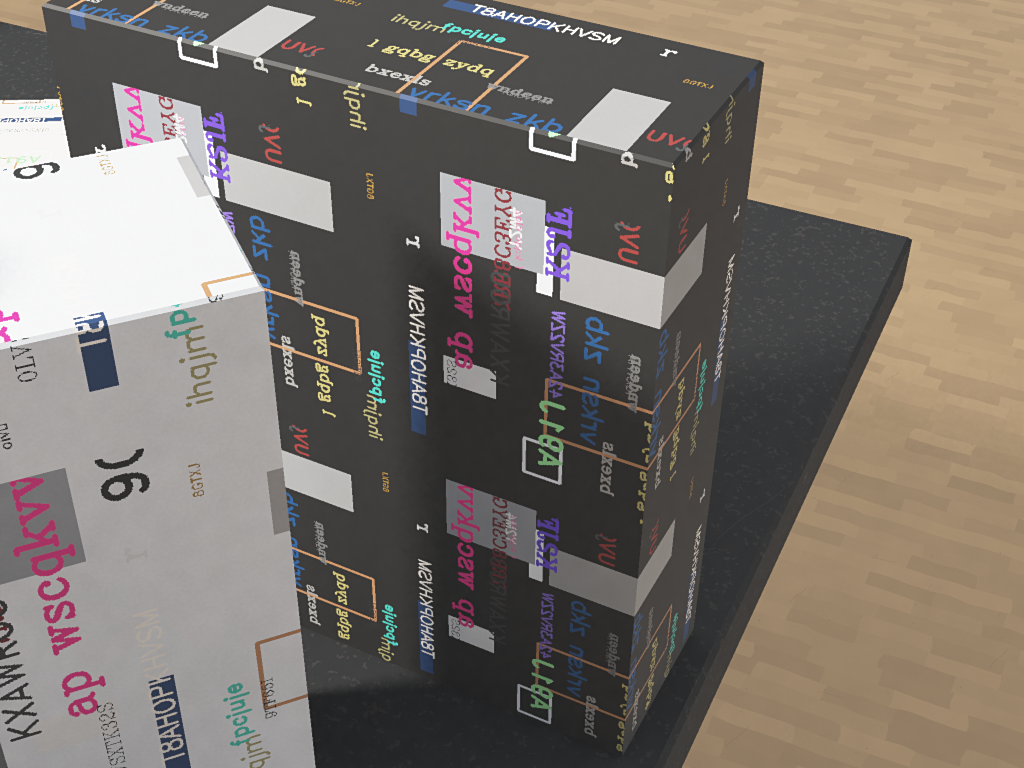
What's the camera-distance offset of point (1014,2) beyond the box near (466,312)? A rough figure will do.
approx. 2031 mm

Next: point (704,389) or point (168,210), which is closer to the camera?
point (168,210)

Depth estimate for point (345,507), please. A rough figure will do.
approx. 443 mm

Kindly provide the distance between the box near (466,312) and point (54,451). A rough figure will do.
approx. 115 mm

depth of point (300,686)
A rough figure will do.
approx. 369 mm

Going by depth from the camera, is point (54,451) the nearer one relative to point (366,340)? Return a boolean.
true

